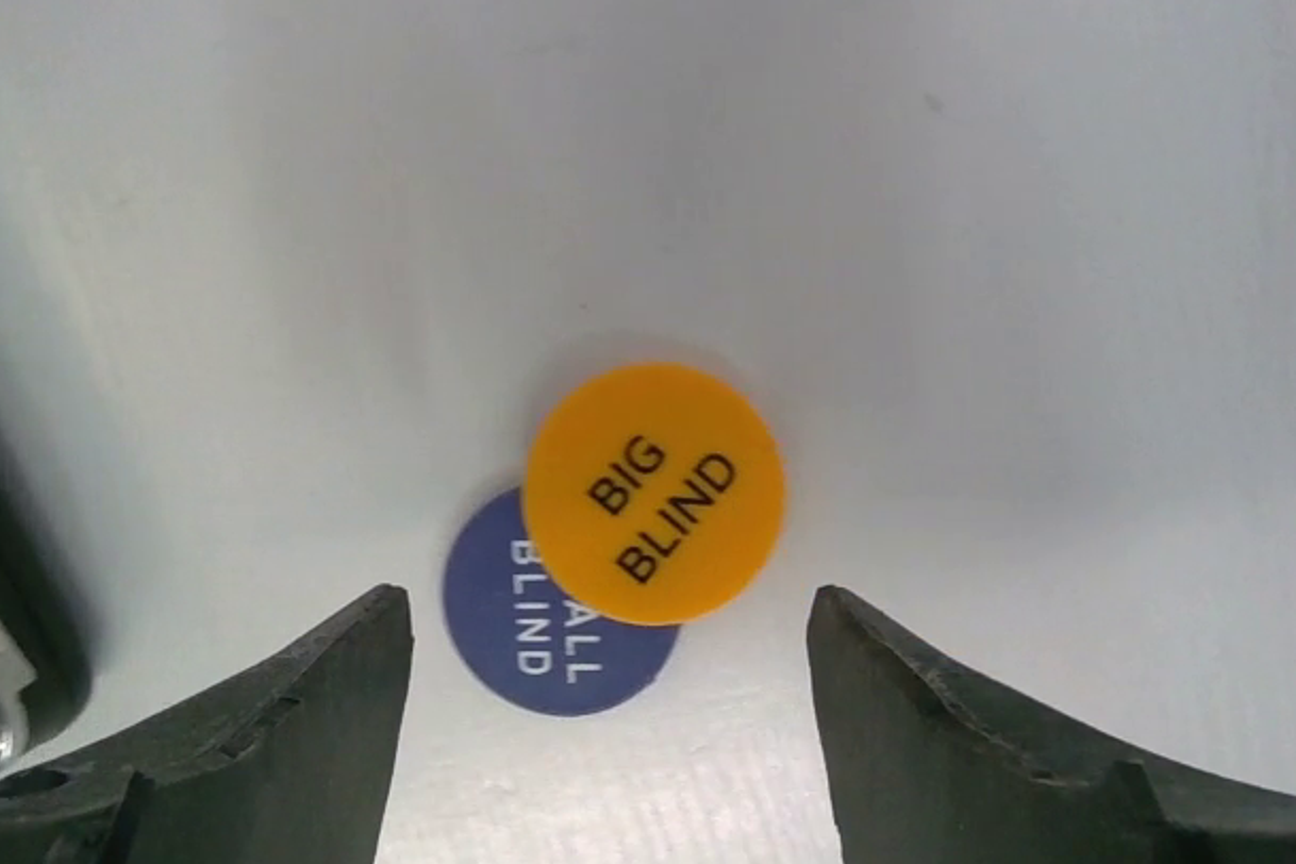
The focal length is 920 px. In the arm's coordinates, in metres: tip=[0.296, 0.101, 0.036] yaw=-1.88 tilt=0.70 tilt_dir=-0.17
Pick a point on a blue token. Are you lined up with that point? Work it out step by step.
Blue token: pixel (554, 656)
Going straight down, the gripper lands at: (624, 566)
Offset right in the image ~ -0.015 m
Offset up in the image ~ -0.019 m
Image right, in the arm's axes = (cos(yaw), sin(yaw)) = (cos(-1.88), sin(-1.88)) = (-0.304, -0.953)
Image up, in the arm's axes = (-sin(yaw), cos(yaw)) = (0.953, -0.304)
Move = offset right * image right + offset up * image up = -0.015 * (-0.304, -0.953) + (-0.019) * (0.953, -0.304) = (-0.014, 0.020) m
Goal = tip + move = (0.296, 0.101) + (-0.014, 0.020) = (0.282, 0.121) m
Distance to move = sqrt((-0.014)**2 + 0.020**2) = 0.024 m
Lined up (within 0.02 m)? 0.024 >= 0.02, so no
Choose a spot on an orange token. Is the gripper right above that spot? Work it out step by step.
Orange token: pixel (654, 467)
Going straight down, the gripper lands at: (624, 566)
Offset right in the image ~ 0.005 m
Offset up in the image ~ 0.018 m
Image right, in the arm's axes = (cos(yaw), sin(yaw)) = (cos(-1.88), sin(-1.88)) = (-0.304, -0.953)
Image up, in the arm's axes = (-sin(yaw), cos(yaw)) = (0.953, -0.304)
Move = offset right * image right + offset up * image up = 0.005 * (-0.304, -0.953) + 0.018 * (0.953, -0.304) = (0.016, -0.010) m
Goal = tip + move = (0.296, 0.101) + (0.016, -0.010) = (0.312, 0.091) m
Distance to move = sqrt(0.016**2 + (-0.010)**2) = 0.019 m
Lined up (within 0.02 m)? 0.019 < 0.02, so yes
